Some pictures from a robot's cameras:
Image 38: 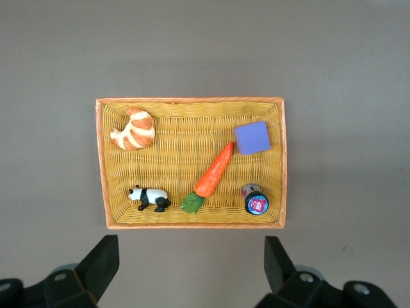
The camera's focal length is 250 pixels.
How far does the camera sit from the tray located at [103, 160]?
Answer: Close to 0.536 m.
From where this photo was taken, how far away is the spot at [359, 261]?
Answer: Somewhere near 0.622 m.
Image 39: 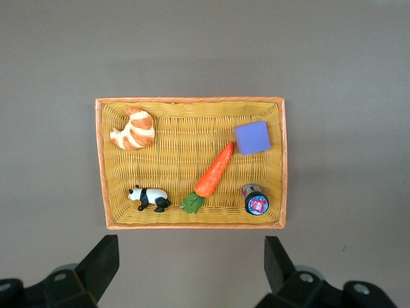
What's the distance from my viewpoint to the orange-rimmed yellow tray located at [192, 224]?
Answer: I'd estimate 0.545 m.
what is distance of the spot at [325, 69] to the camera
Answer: 0.567 m.
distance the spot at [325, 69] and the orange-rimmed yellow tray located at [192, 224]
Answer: I get 0.463 m.
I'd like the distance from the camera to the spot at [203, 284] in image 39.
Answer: Around 0.626 m.
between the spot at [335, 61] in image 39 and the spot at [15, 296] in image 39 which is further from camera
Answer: The spot at [335, 61] in image 39 is the farther one.
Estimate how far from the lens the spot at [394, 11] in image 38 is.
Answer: Approximately 0.555 m.
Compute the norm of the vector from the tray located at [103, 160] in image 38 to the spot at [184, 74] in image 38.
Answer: Around 0.264 m.
